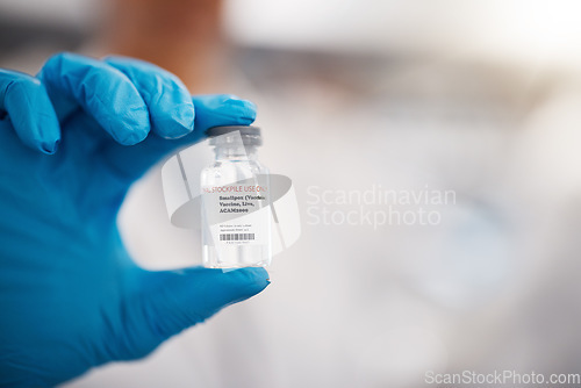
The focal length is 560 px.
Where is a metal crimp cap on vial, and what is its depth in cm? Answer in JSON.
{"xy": [243, 130], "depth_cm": 19.7}
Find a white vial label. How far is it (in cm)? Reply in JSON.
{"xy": [237, 214], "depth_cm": 18.9}
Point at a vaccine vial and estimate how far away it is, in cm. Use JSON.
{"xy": [235, 201], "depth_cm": 18.9}
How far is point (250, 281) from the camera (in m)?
0.204
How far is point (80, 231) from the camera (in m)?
0.232
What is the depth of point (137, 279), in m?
0.241
